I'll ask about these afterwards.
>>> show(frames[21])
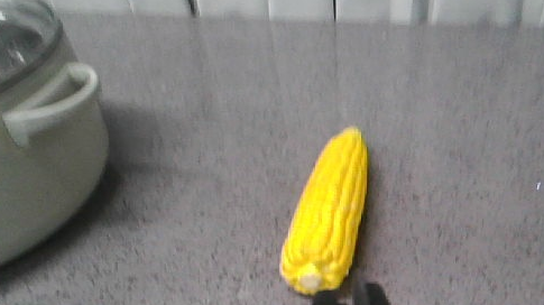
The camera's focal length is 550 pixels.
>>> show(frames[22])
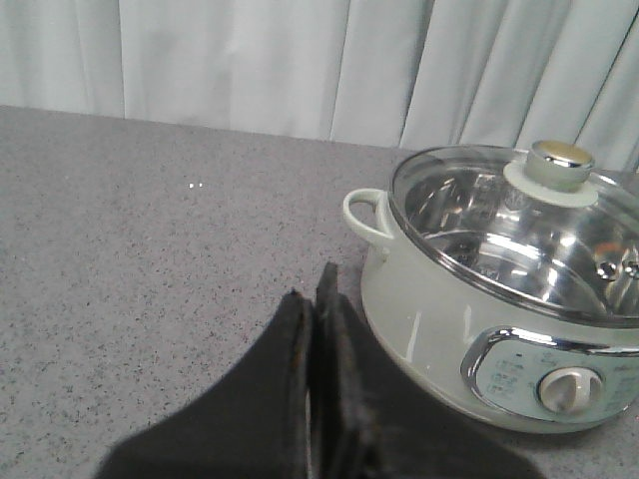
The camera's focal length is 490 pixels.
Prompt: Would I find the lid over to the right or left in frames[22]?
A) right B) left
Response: A

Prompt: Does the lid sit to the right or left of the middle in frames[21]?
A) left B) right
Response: A

